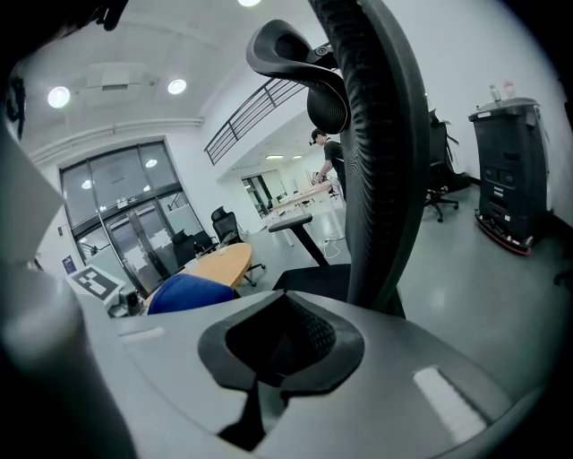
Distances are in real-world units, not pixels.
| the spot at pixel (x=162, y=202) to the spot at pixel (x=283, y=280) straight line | 449.3 centimeters |
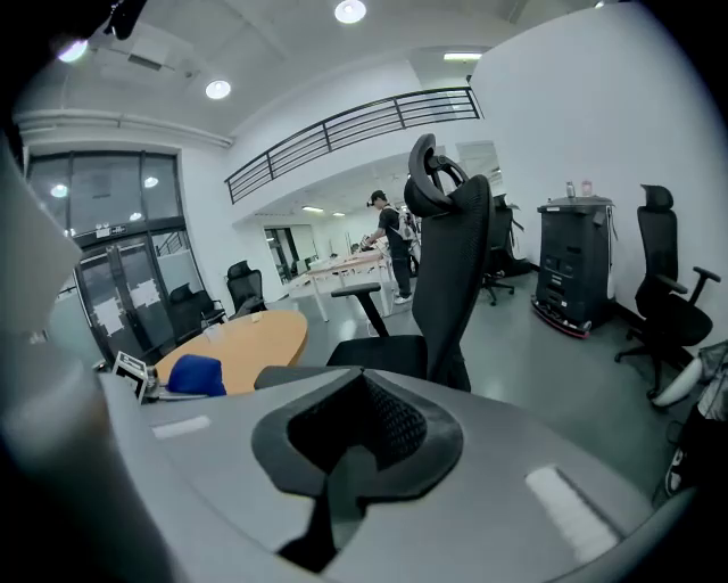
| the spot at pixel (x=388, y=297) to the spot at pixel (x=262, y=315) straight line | 199.8 centimeters |
